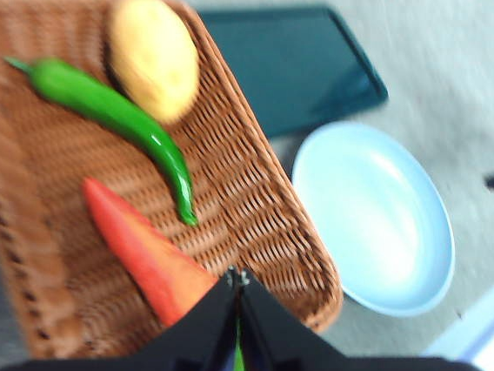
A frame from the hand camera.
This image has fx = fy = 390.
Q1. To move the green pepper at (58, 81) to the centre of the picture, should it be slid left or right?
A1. right

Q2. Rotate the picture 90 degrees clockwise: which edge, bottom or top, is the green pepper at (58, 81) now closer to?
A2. top

